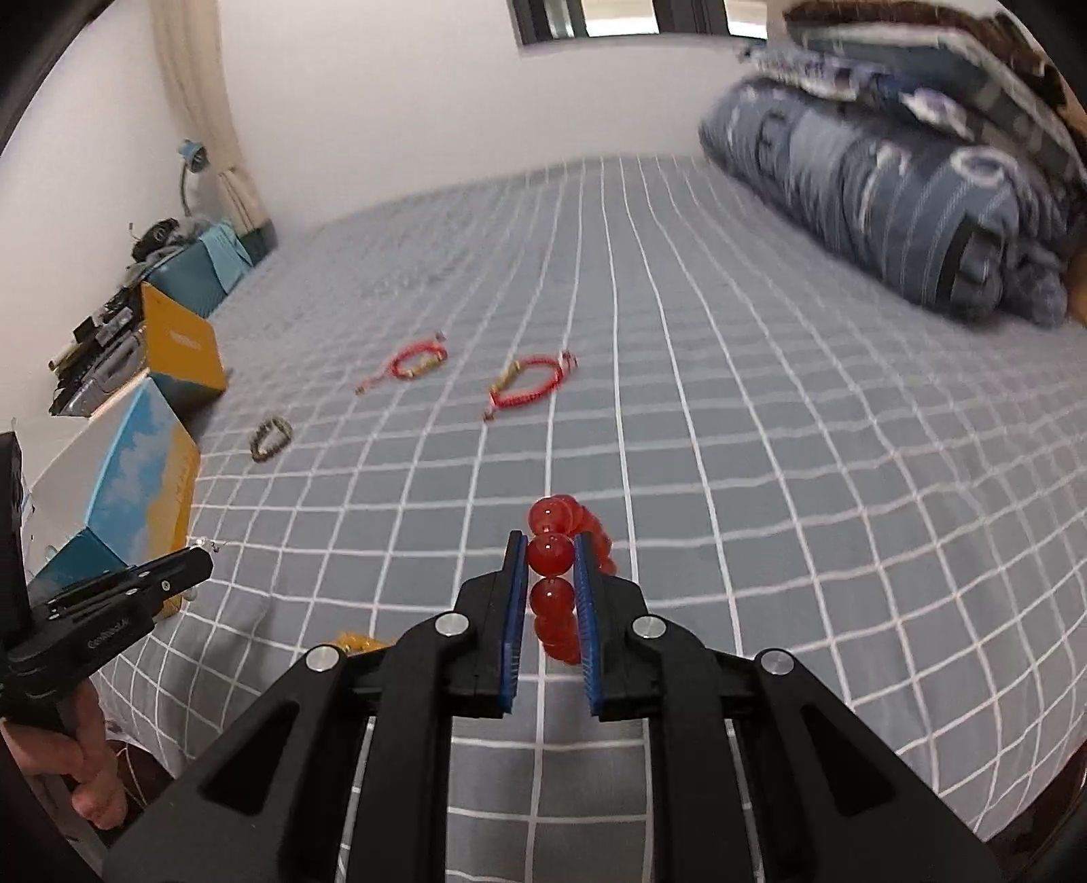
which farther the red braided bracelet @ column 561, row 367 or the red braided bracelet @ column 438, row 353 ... red braided bracelet @ column 438, row 353
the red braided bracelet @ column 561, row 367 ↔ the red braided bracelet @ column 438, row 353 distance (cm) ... 15.1
